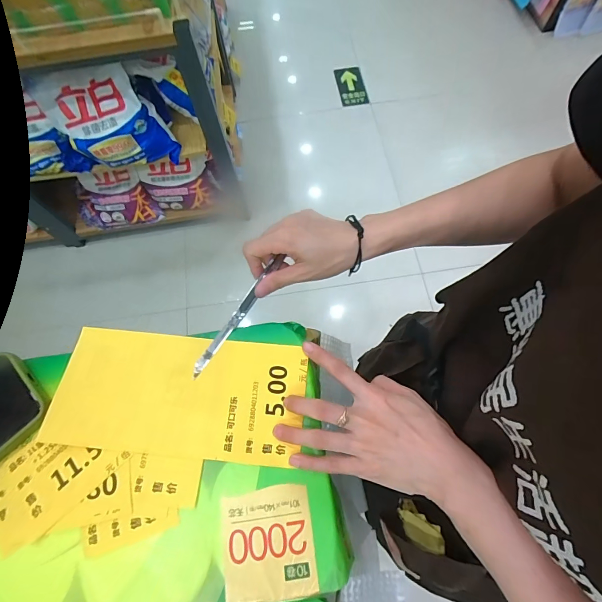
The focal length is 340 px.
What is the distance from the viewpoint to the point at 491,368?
26.1 centimetres

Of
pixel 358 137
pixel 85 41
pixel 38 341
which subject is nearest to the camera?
pixel 85 41

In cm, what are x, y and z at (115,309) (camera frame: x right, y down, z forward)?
(-83.9, 3.7, 154.4)

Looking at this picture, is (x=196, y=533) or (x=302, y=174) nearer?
(x=196, y=533)

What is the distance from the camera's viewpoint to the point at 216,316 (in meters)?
1.431

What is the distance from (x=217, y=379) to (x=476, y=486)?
0.225m

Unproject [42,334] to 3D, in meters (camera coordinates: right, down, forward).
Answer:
(-1.071, 0.141, 1.414)

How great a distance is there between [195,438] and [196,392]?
0.129ft

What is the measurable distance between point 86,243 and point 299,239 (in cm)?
157.9

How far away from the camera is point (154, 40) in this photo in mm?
831

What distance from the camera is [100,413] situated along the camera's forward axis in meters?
0.300

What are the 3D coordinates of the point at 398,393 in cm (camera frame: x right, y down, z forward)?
(8.8, 8.3, 30.5)

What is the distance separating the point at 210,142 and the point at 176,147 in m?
0.142

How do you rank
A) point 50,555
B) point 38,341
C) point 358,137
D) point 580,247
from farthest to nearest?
point 358,137 → point 38,341 → point 50,555 → point 580,247

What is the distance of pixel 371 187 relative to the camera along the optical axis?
6.665 feet

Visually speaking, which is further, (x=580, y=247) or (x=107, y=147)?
(x=107, y=147)

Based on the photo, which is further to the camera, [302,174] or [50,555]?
[302,174]

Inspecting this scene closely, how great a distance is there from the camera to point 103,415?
29.9 centimetres

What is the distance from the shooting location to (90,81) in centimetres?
99.9

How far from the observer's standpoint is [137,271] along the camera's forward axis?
1588 mm

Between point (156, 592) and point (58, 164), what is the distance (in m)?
1.296

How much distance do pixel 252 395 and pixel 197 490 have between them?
8.9cm

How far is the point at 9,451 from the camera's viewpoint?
30.0 centimetres
